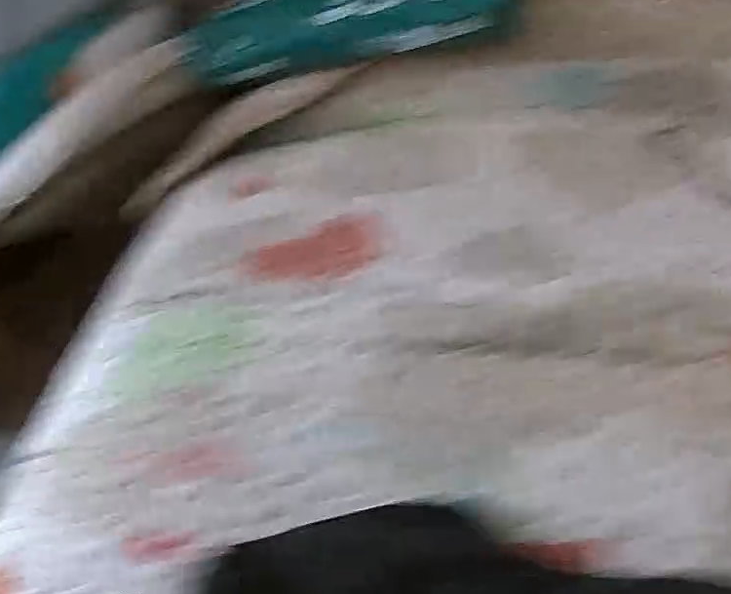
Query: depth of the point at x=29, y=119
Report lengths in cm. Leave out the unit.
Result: 64.1
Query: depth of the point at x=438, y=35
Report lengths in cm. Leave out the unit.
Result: 46.7
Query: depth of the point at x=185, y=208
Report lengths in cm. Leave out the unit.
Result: 51.6
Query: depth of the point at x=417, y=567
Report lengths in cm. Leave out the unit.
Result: 21.3
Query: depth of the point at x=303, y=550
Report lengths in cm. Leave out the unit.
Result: 23.3
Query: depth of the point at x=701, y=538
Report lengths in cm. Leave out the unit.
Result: 20.7
